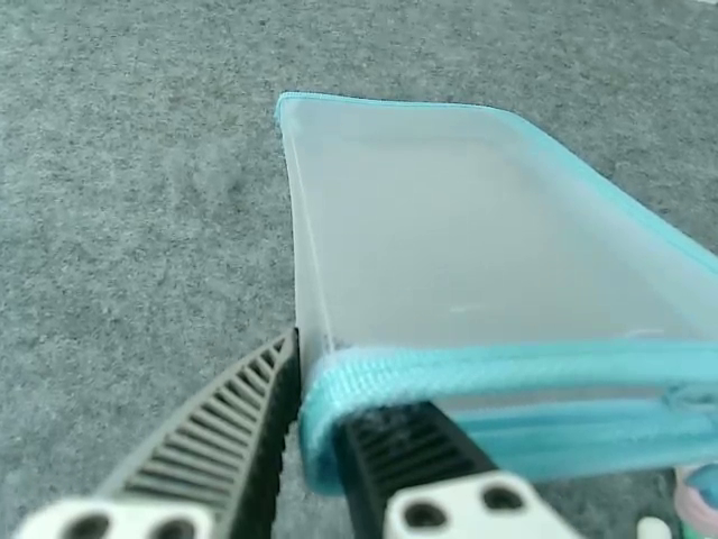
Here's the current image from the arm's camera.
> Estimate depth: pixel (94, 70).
26.5 centimeters
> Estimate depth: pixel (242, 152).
24.8 centimeters
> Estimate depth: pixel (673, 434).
12.7 centimeters
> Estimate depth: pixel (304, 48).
28.5 centimeters
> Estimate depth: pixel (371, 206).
21.9 centimeters
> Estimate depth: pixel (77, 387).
18.8 centimeters
